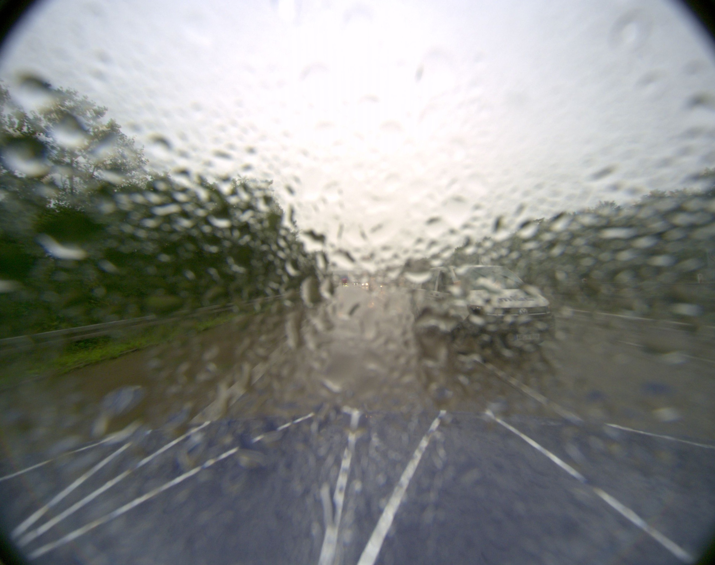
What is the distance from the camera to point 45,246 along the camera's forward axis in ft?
24.2

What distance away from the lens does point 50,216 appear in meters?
8.60

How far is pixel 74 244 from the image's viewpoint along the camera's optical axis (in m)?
8.29

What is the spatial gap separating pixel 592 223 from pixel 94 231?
189 feet

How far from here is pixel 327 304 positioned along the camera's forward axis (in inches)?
760

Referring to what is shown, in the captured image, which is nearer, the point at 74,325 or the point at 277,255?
the point at 74,325

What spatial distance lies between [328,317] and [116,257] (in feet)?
29.1

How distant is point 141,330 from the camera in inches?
281

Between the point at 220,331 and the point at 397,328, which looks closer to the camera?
the point at 397,328

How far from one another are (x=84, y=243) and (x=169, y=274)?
13.8 ft

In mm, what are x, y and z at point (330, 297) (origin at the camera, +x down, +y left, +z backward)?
(1312, 2939, -26391)

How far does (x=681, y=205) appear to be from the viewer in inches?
1192

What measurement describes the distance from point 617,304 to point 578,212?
163 ft

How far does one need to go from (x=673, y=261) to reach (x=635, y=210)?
27.9 ft

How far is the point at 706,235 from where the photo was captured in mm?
27177

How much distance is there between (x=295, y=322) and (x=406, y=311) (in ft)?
15.6

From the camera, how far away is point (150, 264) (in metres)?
11.8

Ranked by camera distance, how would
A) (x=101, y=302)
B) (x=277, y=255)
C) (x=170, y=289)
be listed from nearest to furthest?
(x=101, y=302), (x=170, y=289), (x=277, y=255)

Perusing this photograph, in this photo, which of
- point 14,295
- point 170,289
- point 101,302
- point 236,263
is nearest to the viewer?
point 14,295

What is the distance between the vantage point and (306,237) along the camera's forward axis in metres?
50.8

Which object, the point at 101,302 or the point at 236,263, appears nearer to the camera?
the point at 101,302

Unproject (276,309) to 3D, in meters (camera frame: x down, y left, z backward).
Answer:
(1.61, 5.47, -16.65)

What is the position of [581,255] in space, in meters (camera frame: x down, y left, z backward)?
(-4.89, -36.28, -40.97)
